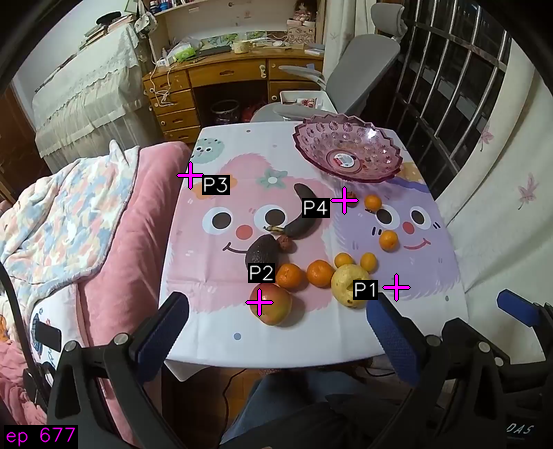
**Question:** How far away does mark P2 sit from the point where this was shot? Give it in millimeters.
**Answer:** 307

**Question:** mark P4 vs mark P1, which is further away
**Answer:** mark P4

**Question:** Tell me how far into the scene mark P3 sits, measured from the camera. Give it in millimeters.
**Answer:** 508

